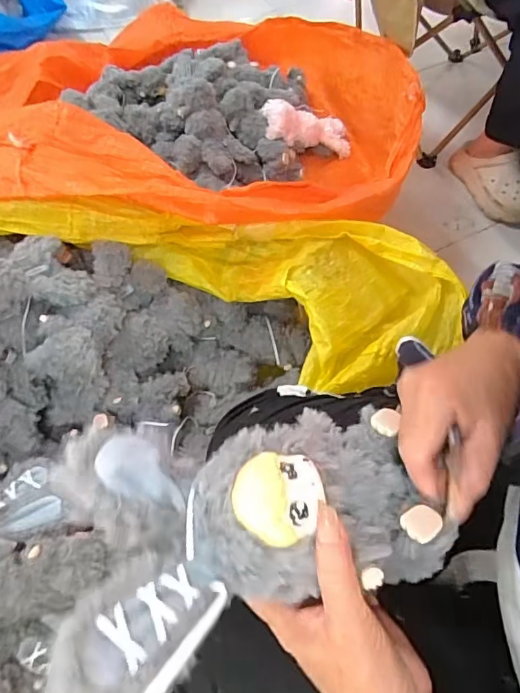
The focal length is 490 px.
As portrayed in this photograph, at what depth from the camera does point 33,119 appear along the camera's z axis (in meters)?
0.721

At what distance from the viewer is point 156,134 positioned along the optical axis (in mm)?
1078

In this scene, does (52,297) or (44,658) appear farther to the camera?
(52,297)

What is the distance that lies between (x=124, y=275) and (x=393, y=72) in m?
0.681

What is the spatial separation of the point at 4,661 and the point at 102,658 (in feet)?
1.452

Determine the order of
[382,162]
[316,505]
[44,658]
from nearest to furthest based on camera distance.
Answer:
1. [316,505]
2. [44,658]
3. [382,162]

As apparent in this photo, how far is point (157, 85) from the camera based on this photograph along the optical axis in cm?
115.8

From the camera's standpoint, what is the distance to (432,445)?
294 millimetres

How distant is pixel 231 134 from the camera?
1061 mm

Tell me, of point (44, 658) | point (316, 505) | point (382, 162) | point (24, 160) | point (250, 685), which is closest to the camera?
point (316, 505)

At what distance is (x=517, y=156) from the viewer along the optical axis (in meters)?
0.956

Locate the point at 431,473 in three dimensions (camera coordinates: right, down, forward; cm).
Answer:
(10.2, 7.1, 29.8)

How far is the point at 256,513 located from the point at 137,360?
0.522m

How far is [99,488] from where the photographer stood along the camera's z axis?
0.309 meters

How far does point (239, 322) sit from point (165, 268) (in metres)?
0.153

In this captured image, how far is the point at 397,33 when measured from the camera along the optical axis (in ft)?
3.032

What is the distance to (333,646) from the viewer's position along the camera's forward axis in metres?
0.288

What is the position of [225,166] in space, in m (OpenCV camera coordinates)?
(-0.075, -0.396, 1.019)

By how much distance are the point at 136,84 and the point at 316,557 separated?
120.5 cm

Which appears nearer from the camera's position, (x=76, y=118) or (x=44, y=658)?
(x=44, y=658)

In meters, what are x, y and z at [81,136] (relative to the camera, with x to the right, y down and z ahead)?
(-0.275, -0.327, 0.724)

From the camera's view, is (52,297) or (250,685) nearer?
(250,685)

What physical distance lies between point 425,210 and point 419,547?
0.896 metres
